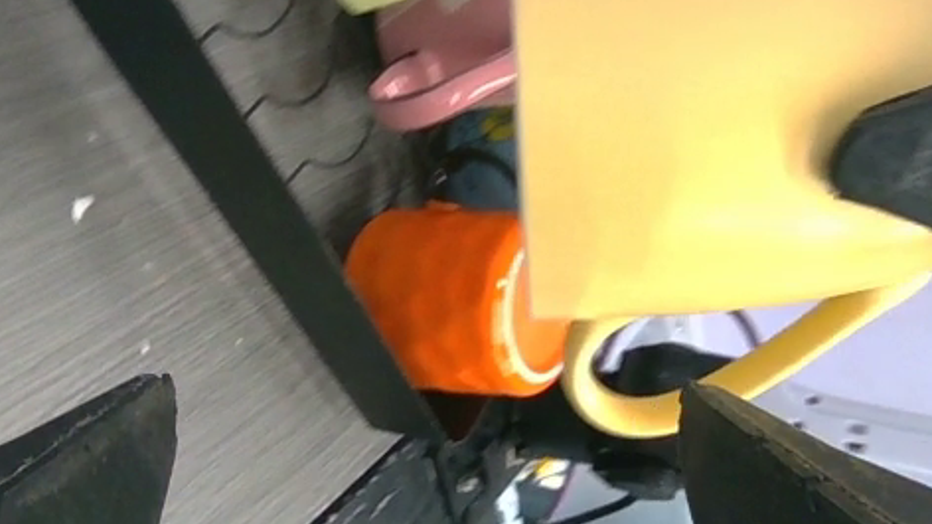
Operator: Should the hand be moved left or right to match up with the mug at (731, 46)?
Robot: Right.
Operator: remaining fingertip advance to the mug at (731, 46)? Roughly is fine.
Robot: 5 centimetres.
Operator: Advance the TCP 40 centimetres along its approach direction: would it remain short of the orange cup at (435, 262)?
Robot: No.
